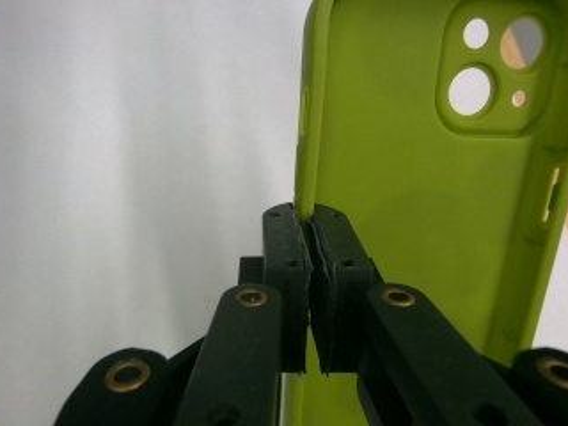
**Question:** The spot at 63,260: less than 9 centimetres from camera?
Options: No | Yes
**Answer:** No

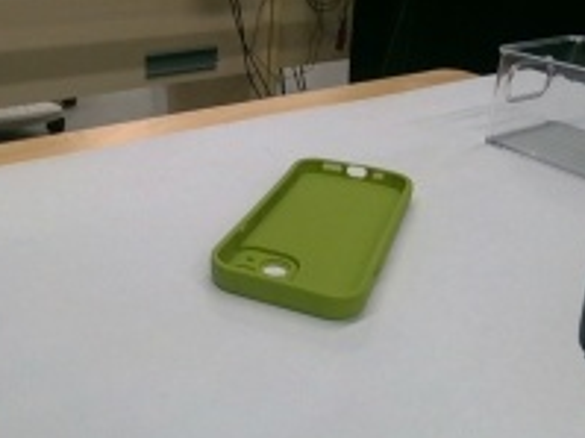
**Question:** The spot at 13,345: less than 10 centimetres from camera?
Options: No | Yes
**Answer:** No

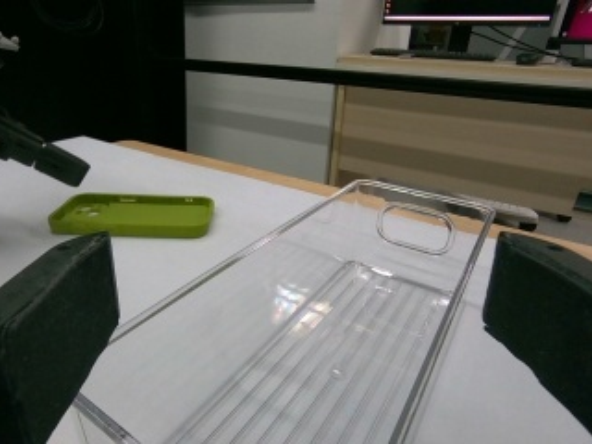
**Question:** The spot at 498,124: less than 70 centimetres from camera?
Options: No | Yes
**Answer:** No

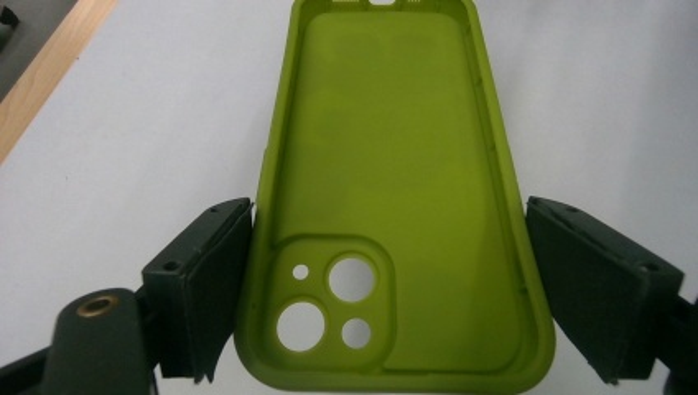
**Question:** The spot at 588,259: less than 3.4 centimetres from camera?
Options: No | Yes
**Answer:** No

